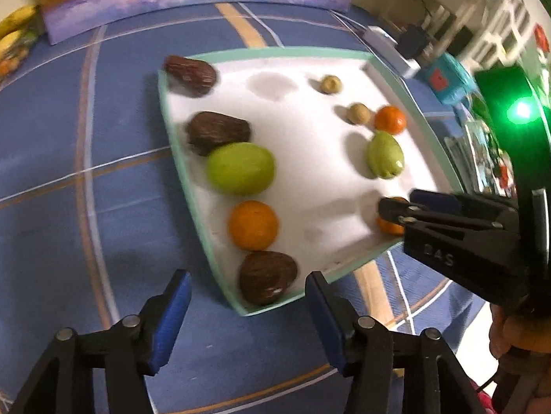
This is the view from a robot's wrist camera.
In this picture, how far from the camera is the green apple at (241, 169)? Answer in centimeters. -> 15.9 centimeters
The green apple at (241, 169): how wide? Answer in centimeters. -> 4.9 centimeters
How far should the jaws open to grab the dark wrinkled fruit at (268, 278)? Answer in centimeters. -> 3.4 centimeters
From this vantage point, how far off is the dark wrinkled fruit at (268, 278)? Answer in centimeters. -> 14.5 centimeters
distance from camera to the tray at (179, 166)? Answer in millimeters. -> 161 millimeters
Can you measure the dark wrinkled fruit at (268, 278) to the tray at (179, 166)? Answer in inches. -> 3.8 inches
